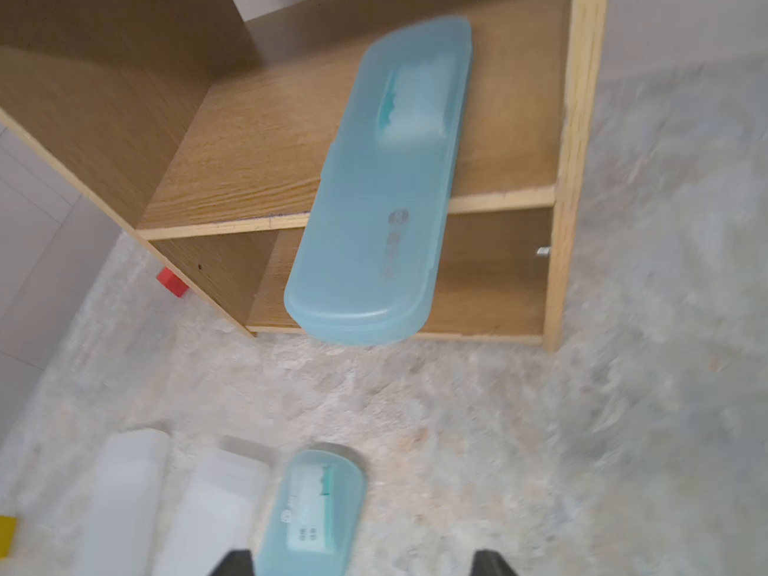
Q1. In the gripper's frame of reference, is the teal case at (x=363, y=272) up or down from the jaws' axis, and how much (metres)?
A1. You'd move 0.027 metres up.

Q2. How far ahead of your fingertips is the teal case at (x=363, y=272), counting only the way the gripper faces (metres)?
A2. Something like 0.126 metres.

